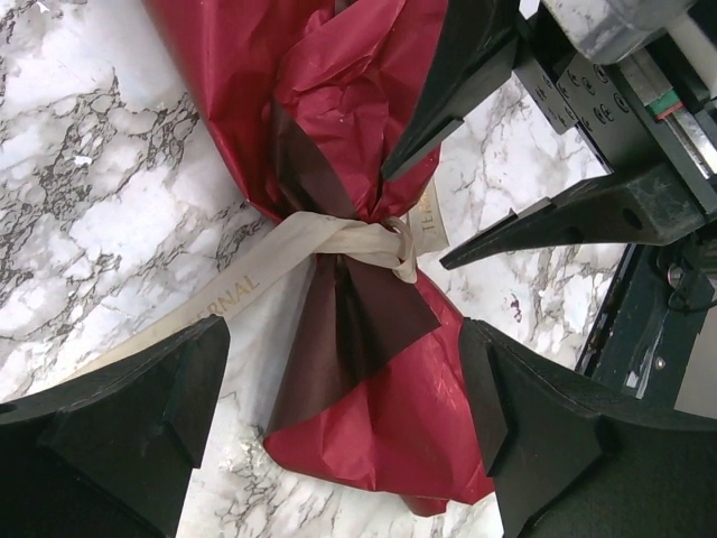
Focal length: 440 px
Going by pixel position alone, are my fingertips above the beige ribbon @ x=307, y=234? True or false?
false
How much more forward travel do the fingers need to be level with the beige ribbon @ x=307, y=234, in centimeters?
9.4
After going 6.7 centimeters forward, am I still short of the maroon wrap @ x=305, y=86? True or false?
true
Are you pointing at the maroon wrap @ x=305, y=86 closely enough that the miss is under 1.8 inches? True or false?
true
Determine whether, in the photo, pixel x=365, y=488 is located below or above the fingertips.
below
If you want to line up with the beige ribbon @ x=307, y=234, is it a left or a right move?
left
